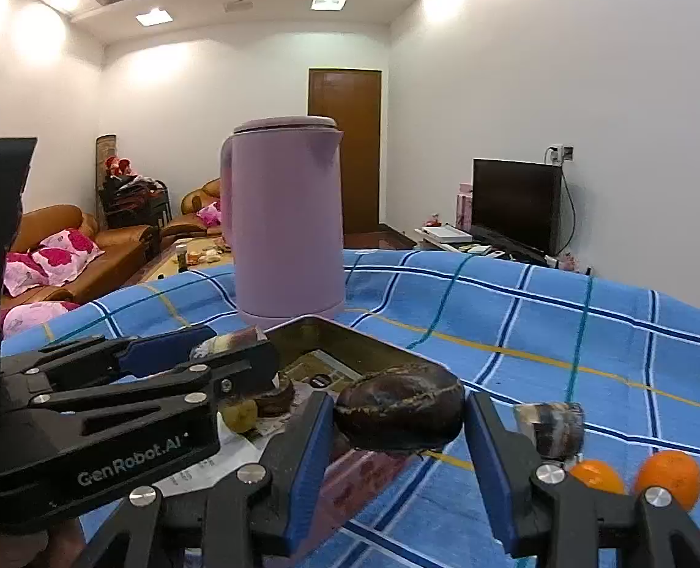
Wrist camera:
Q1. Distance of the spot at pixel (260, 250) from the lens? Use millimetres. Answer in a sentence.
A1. The camera is separated from the spot at pixel (260, 250) by 402 mm.

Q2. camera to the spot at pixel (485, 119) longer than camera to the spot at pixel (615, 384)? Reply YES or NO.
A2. YES.

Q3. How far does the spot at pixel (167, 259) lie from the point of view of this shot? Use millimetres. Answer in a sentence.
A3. Seen from the camera, the spot at pixel (167, 259) lies at a depth of 2023 mm.

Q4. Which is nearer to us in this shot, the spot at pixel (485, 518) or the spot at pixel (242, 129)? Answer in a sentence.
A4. In the comparison between the spot at pixel (485, 518) and the spot at pixel (242, 129), the closer to the camera is the spot at pixel (485, 518).

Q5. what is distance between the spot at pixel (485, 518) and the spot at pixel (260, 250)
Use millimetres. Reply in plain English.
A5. Straight-line distance, the spot at pixel (485, 518) to the spot at pixel (260, 250): 332 mm.

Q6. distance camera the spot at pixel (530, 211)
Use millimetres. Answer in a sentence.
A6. Relative to the camera, the spot at pixel (530, 211) sits at a depth of 1741 mm.

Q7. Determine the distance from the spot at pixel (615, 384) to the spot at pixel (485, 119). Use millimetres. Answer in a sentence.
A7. Measured point to point, the spot at pixel (615, 384) and the spot at pixel (485, 119) are 2433 mm apart.

